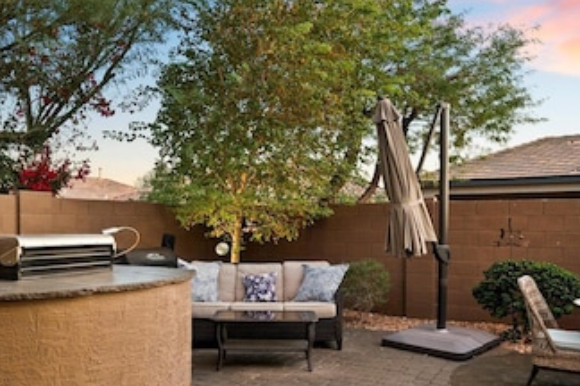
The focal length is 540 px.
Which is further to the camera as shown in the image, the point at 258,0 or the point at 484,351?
the point at 258,0

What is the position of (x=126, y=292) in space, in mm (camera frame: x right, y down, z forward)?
(-1055, 646, 3383)

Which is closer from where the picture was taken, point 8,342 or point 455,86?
point 8,342

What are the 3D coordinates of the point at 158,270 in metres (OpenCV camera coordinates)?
(-1.02, 0.61, 4.10)

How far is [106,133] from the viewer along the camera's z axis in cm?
777

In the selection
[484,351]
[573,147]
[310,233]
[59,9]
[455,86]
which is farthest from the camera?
[573,147]

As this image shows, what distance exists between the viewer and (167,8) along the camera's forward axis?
749 centimetres

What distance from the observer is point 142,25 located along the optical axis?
7.74 meters

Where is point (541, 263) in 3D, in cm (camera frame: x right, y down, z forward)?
(287, 83, 610)

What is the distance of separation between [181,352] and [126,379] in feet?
2.37

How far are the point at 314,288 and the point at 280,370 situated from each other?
1.41 metres

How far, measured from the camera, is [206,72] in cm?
729

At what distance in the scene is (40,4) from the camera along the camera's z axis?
671cm

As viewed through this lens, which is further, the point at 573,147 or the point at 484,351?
the point at 573,147

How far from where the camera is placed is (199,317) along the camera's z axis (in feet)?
17.9

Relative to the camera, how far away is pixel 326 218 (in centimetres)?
855

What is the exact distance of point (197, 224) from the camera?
8.35 m

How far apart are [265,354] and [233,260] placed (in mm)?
2148

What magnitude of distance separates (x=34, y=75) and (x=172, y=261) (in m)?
3.42

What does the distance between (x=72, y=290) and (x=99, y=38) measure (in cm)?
540

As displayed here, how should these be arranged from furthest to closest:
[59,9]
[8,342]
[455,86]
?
1. [455,86]
2. [59,9]
3. [8,342]

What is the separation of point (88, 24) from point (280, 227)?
145 inches

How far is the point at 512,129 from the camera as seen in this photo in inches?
426
